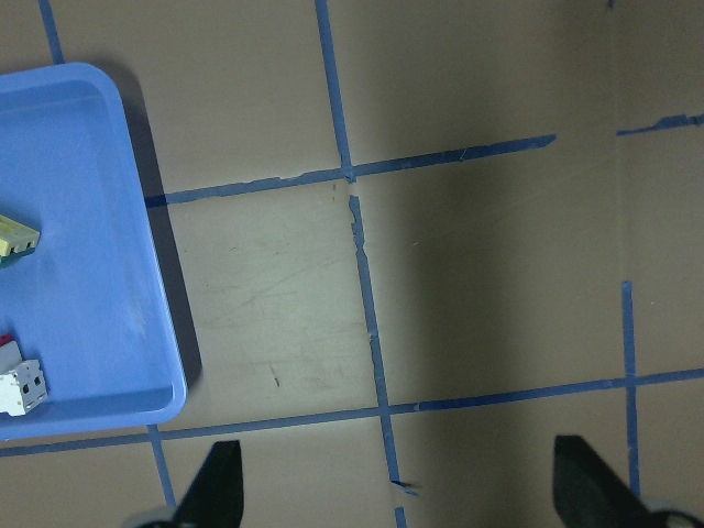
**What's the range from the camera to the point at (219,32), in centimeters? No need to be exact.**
44 centimeters

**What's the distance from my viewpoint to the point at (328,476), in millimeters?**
530 millimeters

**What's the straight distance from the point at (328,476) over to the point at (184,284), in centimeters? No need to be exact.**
25 centimeters

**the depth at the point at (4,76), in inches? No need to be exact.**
17 inches

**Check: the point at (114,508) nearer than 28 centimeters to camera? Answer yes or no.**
no

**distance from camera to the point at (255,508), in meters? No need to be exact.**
0.54 meters

